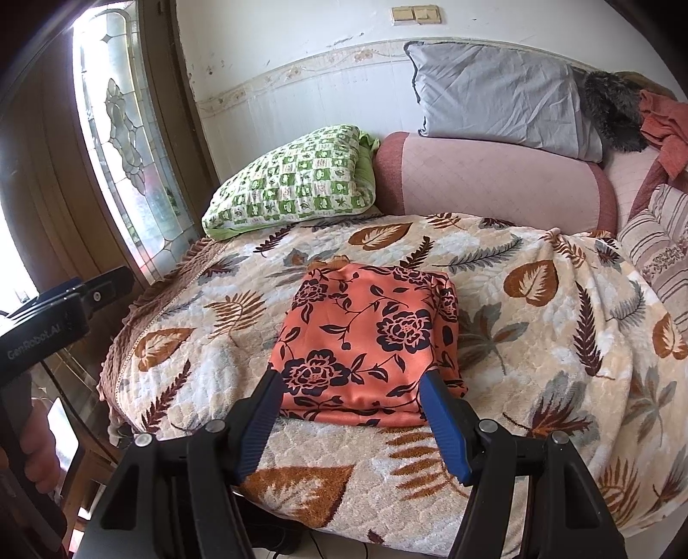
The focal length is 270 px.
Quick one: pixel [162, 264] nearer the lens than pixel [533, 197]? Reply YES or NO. NO
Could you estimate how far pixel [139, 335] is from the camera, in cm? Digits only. 46.0
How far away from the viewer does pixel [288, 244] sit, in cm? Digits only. 64.0
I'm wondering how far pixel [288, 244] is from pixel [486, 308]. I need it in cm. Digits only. 47.7
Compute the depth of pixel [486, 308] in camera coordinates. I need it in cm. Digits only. 39.7
